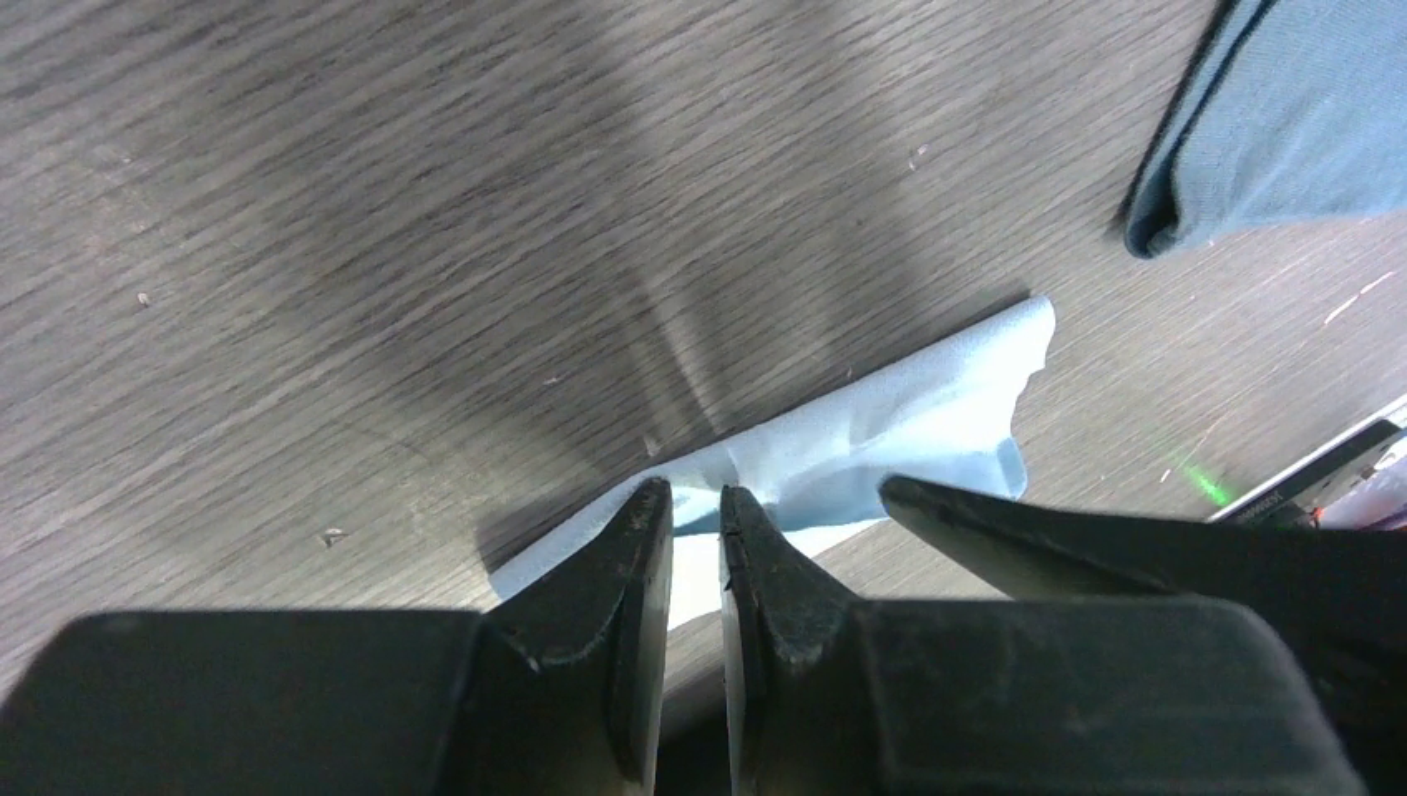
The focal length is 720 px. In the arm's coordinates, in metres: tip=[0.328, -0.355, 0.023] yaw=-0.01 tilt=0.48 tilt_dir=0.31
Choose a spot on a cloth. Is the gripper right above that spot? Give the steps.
Cloth: pixel (916, 422)
Going straight down, the gripper lands at: (688, 483)
Gap right in the image ≈ 0.058 m
Gap up in the image ≈ -0.003 m
Image right, in the arm's axes = (cos(yaw), sin(yaw)) = (cos(-0.01), sin(-0.01)) = (1.000, -0.010)
Image up, in the arm's axes = (-sin(yaw), cos(yaw)) = (0.010, 1.000)
Move = gap right × image right + gap up × image up = 0.058 × (1.000, -0.010) + (-0.003) × (0.010, 1.000) = (0.058, -0.004) m
New position = tip + move = (0.328, -0.355) + (0.058, -0.004) = (0.386, -0.359) m
Length of the move = √(0.058² + (-0.004)²) = 0.058 m
Lined up (within 0.02 m)? 0.058 ≥ 0.02, so no
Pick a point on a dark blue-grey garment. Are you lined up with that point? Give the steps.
Dark blue-grey garment: pixel (1281, 140)
Going straight down, the gripper lands at: (688, 483)
Gap right in the image ≈ 0.145 m
Gap up in the image ≈ 0.051 m
Image right, in the arm's axes = (cos(yaw), sin(yaw)) = (cos(-0.01), sin(-0.01)) = (1.000, -0.010)
Image up, in the arm's axes = (-sin(yaw), cos(yaw)) = (0.010, 1.000)
Move = gap right × image right + gap up × image up = 0.145 × (1.000, -0.010) + 0.051 × (0.010, 1.000) = (0.146, 0.050) m
New position = tip + move = (0.328, -0.355) + (0.146, 0.050) = (0.474, -0.305) m
Length of the move = √(0.146² + 0.050²) = 0.154 m
Lined up (within 0.02 m)? 0.154 ≥ 0.02, so no
